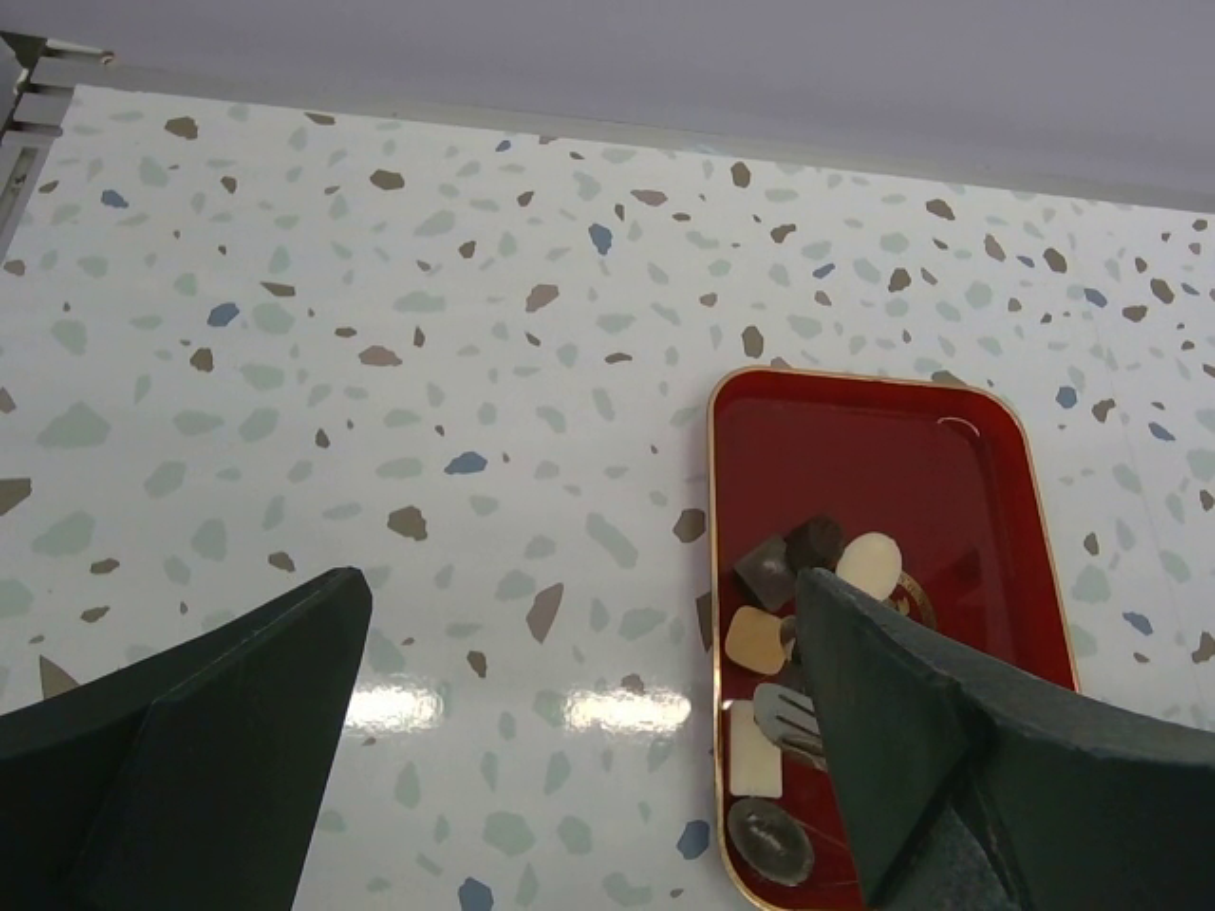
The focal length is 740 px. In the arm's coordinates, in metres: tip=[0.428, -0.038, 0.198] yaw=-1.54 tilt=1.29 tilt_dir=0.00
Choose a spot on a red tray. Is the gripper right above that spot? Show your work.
Red tray: at (921, 464)
Where the gripper would land: (546, 704)
Error right in the image ≈ 0.190 m
Error up in the image ≈ 0.122 m
Image right, in the arm's axes = (cos(yaw), sin(yaw)) = (cos(-1.54), sin(-1.54)) = (0.031, -1.000)
Image up, in the arm's axes = (-sin(yaw), cos(yaw)) = (1.000, 0.031)
Move = error right × image right + error up × image up = 0.190 × (0.031, -1.000) + 0.122 × (1.000, 0.031) = (0.128, -0.186) m
New position = tip + move = (0.428, -0.038) + (0.128, -0.186) = (0.556, -0.224) m
Length of the move = √(0.128² + (-0.186)²) = 0.226 m
Lined up (within 0.02 m)? 0.226 ≥ 0.02, so no
